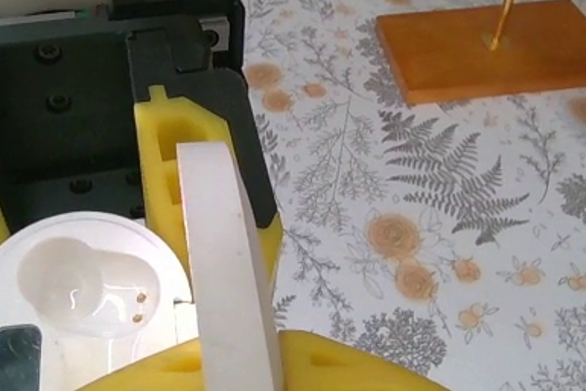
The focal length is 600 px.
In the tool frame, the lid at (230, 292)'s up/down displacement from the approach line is 2.2 cm up.
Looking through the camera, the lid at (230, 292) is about 7.5 cm away.
